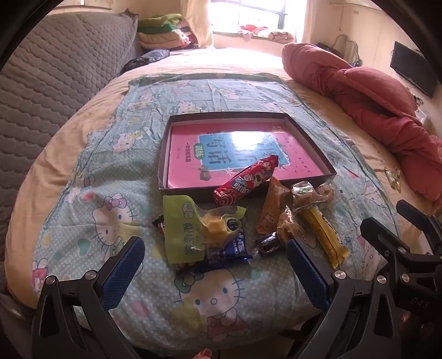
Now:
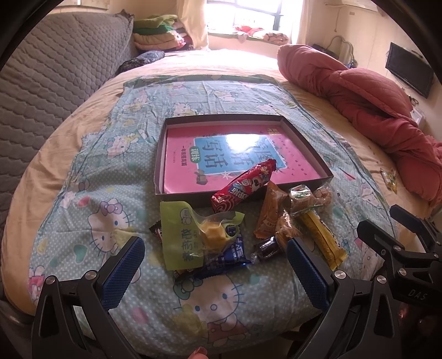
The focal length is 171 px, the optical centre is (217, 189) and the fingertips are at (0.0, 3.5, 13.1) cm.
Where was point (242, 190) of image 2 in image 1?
[244, 185]
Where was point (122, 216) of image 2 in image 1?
[126, 210]
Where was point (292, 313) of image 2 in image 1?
[293, 309]
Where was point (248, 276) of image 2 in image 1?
[249, 271]
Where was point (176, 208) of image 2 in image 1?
[179, 203]
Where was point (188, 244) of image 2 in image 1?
[190, 238]
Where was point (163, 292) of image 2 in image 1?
[164, 285]
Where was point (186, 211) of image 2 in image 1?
[188, 205]
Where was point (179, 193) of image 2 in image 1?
[182, 188]
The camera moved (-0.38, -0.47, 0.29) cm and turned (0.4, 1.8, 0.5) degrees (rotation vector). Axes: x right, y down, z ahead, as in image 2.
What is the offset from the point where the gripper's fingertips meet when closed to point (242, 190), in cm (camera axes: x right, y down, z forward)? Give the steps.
Same point in image 1: (244, 185)
Lens distortion: small
Without the rotation = (244, 185) rotated by (-0.4, -1.8, -0.5) degrees = (238, 186)
Parallax in x = 238 - 242 = -4 px, too small to triangulate
Depth by eye ≈ 20.3 cm
Right of the camera = (x - centre x) · depth / focal length = (242 - 217) · 20.3 / 171 = 3.0 cm
Down from the camera = (y - centre y) · depth / focal length = (190 - 189) · 20.3 / 171 = 0.1 cm
From the fingertips = (right, down, depth) - fingertips = (3.0, 0.1, 20.3) - (0.0, 3.5, 13.1) = (3.0, -3.4, 7.2) cm
Is that point where the fingertips would close? no
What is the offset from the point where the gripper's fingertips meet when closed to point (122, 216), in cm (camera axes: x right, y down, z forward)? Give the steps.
Same point in image 1: (126, 210)
Lens distortion: too large to triangulate
Depth by eye ≈ 21.2 cm
Right of the camera ≈ -13.4 cm
Down from the camera ≈ 3.8 cm
From the fingertips = (right, down, depth) - fingertips = (-13.4, 3.8, 21.2) - (0.0, 3.5, 13.1) = (-13.4, 0.3, 8.1) cm
Is that point where the fingertips would close? no
